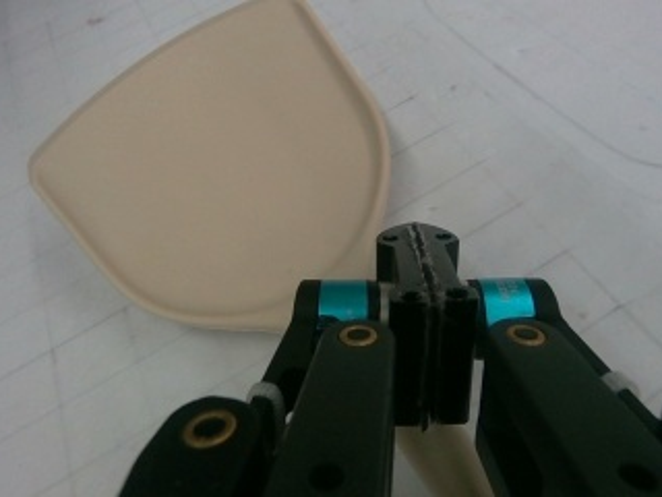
The depth of pixel column 92, row 315 is 0.145 m.
The depth of pixel column 358, row 152 is 0.117 m.
The depth of pixel column 329, row 56 is 0.136 m.
The depth of pixel column 429, row 195 is 0.137 m.
The depth of pixel column 474, row 177 is 0.136 m.
